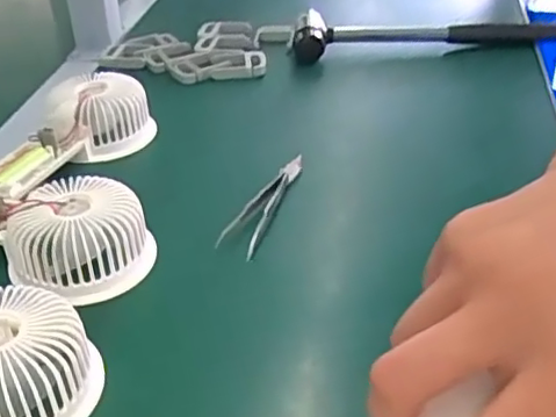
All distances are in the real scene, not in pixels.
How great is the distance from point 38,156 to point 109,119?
67 mm

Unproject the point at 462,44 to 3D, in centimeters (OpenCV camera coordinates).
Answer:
(16.0, -14.4, 68.0)

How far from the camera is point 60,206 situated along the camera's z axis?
15.44 inches

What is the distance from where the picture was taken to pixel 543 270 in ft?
0.73

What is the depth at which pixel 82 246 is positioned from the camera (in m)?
0.38

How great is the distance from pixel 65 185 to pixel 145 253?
0.221 ft

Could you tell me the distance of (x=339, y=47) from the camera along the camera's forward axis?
2.207 feet

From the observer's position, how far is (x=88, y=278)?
1.234ft

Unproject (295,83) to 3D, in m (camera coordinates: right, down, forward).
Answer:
(0.011, -0.109, 0.642)

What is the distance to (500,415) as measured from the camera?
0.21 metres

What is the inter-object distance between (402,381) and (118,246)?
0.20 metres

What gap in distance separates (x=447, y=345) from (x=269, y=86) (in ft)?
1.44

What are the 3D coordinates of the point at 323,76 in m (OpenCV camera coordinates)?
(0.036, -0.115, 0.650)

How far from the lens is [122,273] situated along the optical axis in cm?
38.6

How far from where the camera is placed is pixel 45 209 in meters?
0.39

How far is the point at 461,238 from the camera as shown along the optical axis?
0.811ft

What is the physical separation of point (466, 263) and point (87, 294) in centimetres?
21.8
